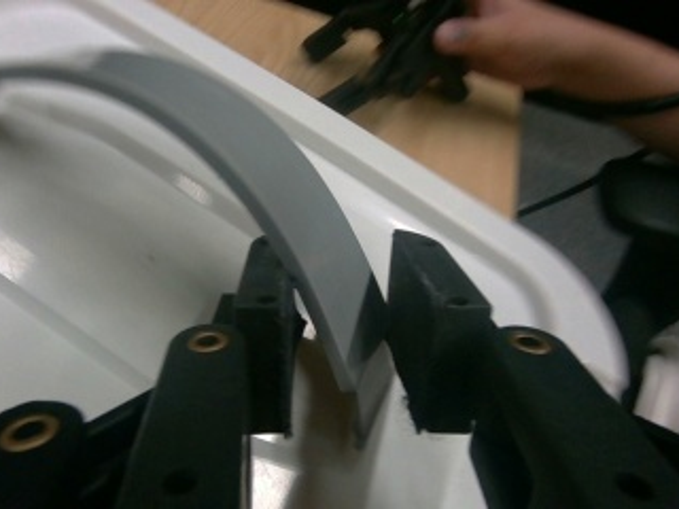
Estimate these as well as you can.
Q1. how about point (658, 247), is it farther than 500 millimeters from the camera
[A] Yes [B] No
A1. B

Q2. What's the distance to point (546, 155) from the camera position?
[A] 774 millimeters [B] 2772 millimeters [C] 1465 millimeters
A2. C

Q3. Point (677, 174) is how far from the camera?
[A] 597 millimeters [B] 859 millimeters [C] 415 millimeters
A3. C

